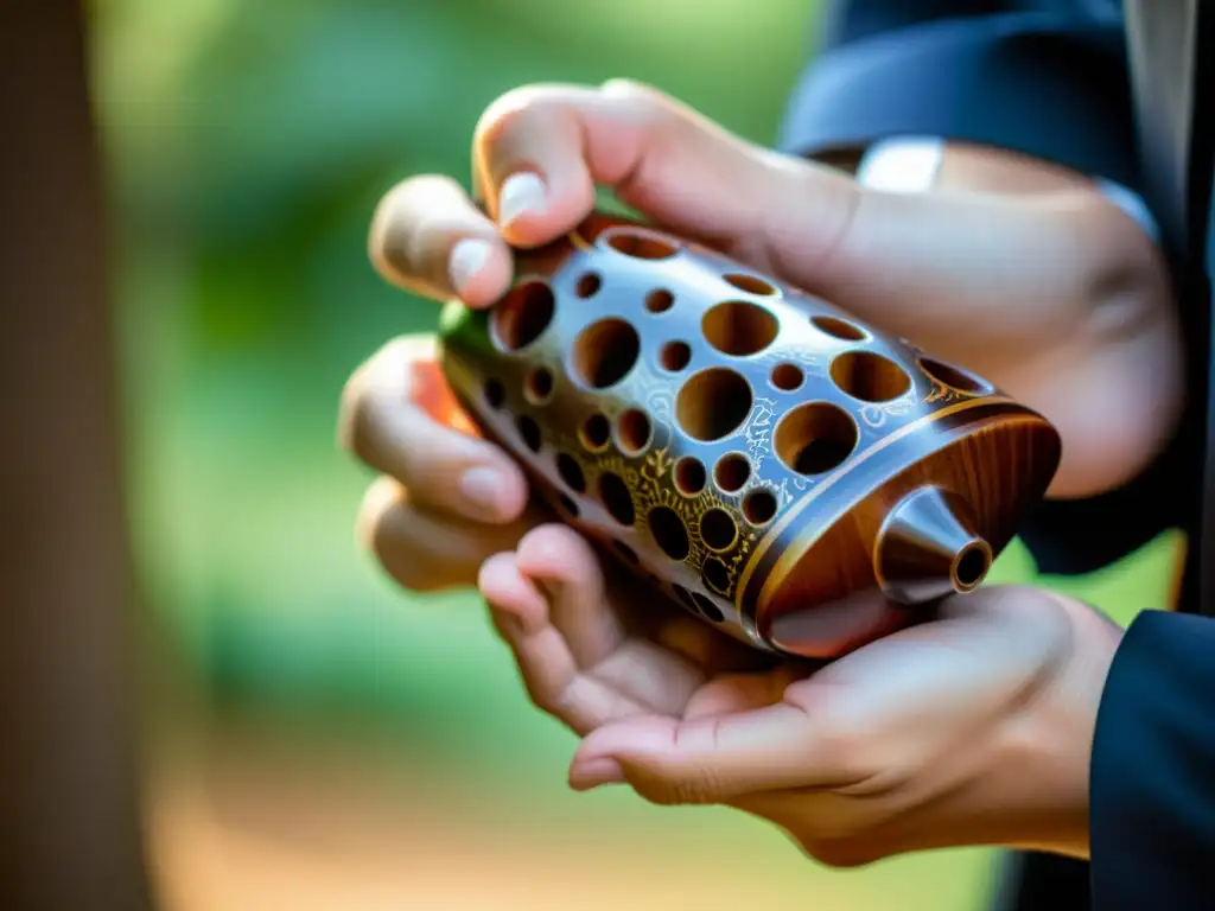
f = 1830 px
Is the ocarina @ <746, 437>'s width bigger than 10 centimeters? no
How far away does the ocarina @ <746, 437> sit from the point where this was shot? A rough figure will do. 39 centimeters
